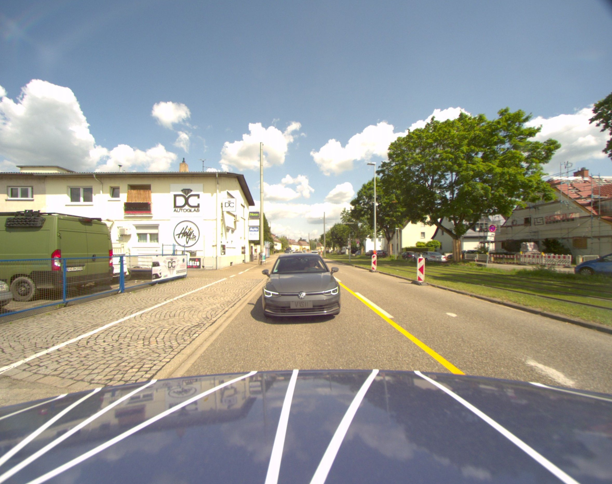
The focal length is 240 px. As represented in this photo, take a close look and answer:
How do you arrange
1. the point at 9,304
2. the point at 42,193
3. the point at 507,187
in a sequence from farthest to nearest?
the point at 507,187
the point at 42,193
the point at 9,304

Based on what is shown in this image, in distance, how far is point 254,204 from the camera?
29081mm

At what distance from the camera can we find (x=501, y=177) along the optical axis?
18.3m

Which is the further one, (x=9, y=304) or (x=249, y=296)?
(x=249, y=296)

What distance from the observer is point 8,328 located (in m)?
4.61

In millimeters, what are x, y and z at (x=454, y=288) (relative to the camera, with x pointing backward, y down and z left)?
(-9788, 1896, -5973)

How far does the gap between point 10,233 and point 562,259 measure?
34011mm

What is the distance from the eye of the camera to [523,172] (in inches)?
824

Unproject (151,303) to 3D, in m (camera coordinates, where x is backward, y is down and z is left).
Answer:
(-6.90, 1.87, 4.72)

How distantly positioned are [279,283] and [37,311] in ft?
18.1

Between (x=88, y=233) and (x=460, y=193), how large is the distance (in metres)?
24.2

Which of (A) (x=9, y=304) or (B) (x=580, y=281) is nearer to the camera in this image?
(A) (x=9, y=304)

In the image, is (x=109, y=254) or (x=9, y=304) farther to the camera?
(x=109, y=254)

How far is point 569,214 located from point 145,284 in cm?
3822

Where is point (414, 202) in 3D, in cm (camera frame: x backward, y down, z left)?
(-2548, -405, -1127)

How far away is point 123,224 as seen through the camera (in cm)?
1737

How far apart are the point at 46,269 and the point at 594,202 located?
41.6 m

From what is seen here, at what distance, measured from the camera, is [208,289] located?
378 inches

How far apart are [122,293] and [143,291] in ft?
3.91

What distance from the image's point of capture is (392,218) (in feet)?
122

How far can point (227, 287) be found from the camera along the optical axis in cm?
1027

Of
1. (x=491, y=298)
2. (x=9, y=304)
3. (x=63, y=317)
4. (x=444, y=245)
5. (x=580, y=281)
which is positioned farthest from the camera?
(x=444, y=245)

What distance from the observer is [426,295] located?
28.6ft
